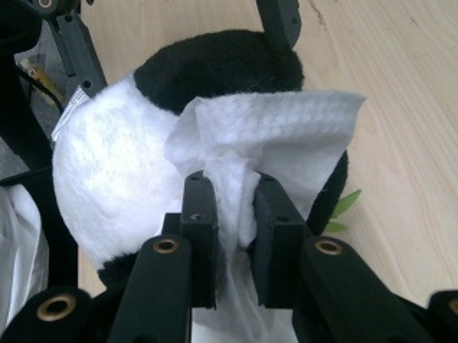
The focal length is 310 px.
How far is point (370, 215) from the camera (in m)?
0.228
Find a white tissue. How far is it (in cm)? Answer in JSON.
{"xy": [281, 133], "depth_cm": 9.8}
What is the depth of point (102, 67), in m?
0.337
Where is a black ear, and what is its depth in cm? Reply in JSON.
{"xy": [225, 62], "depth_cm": 14.4}
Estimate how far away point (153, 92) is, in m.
0.145
